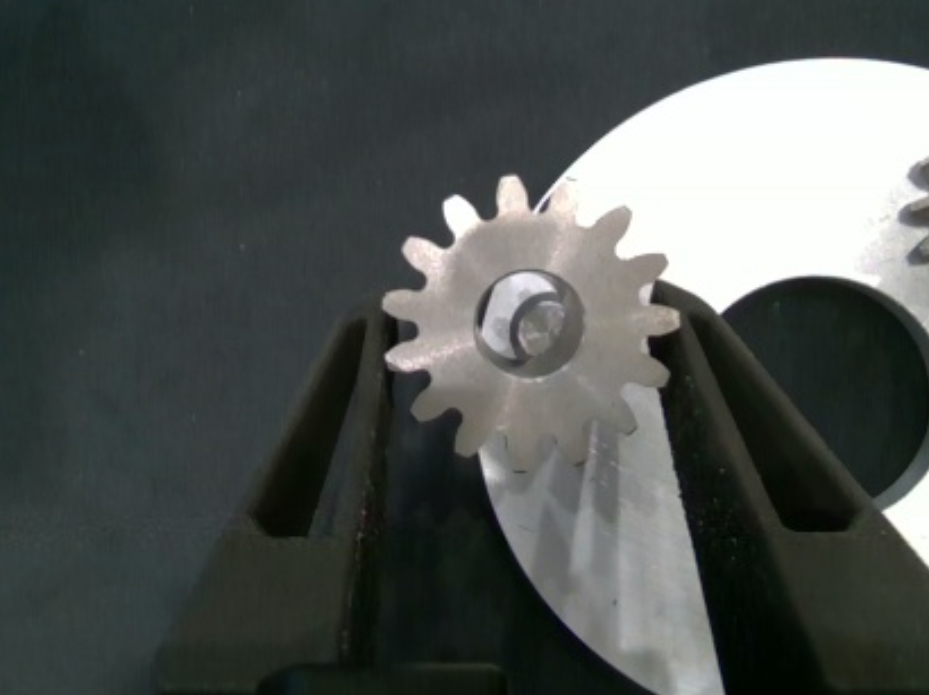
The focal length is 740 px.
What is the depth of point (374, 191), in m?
0.167
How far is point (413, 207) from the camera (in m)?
0.165
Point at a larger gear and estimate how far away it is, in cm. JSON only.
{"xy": [535, 318], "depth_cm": 10.5}
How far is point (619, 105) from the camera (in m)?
0.156
